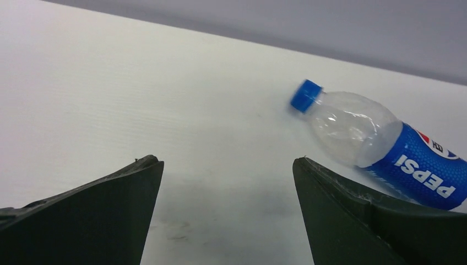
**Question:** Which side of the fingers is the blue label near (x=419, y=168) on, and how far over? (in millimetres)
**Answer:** 165 millimetres right

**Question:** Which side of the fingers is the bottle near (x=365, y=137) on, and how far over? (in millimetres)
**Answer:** 123 millimetres right

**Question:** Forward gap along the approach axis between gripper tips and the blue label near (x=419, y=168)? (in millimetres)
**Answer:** 25 millimetres

